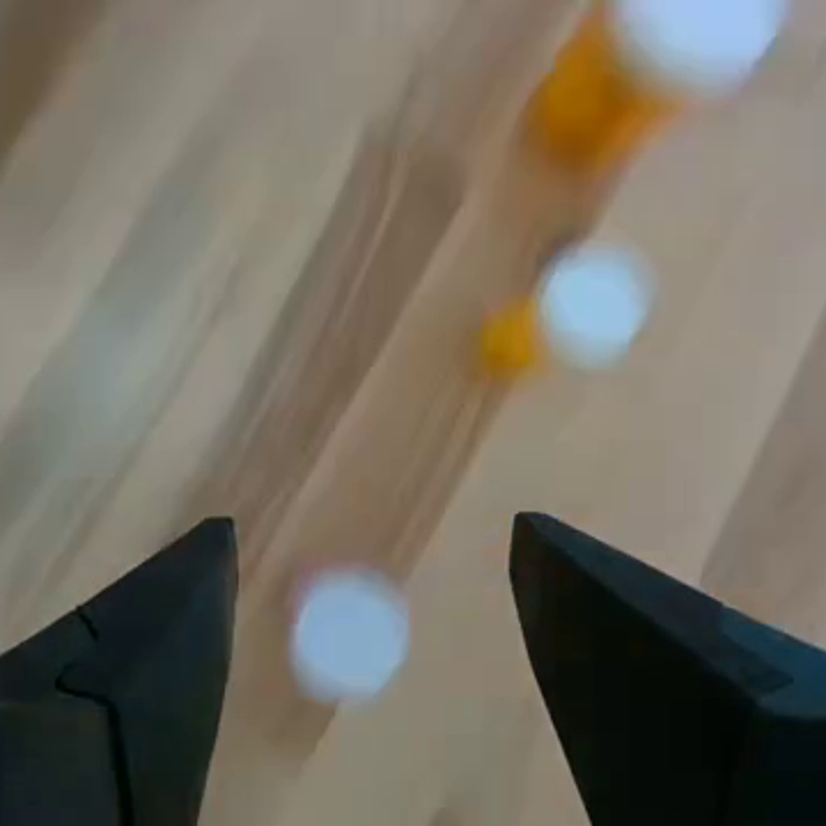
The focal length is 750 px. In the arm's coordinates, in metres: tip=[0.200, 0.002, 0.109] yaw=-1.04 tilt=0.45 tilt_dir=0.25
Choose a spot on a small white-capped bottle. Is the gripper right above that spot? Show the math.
Small white-capped bottle: pixel (349, 634)
Going straight down, the gripper lands at: (286, 513)
Gap right in the picture ≈ 0.009 m
Gap up in the picture ≈ -0.026 m
Picture right, in the arm's axes = (cos(yaw), sin(yaw)) = (cos(-1.04), sin(-1.04)) = (0.506, -0.862)
Picture up, in the arm's axes = (-sin(yaw), cos(yaw)) = (0.862, 0.506)
Move = gap right * picture right + gap up * picture up = 0.009 * (0.506, -0.862) + (-0.026) * (0.862, 0.506) = (-0.018, -0.021) m
Goal = tip + move = (0.200, 0.002) + (-0.018, -0.021) = (0.182, -0.019) m
Distance to move = sqrt((-0.018)^2 + (-0.021)^2) = 0.028 m
Lined up (within 0.02 m)? 0.028 >= 0.02, so no
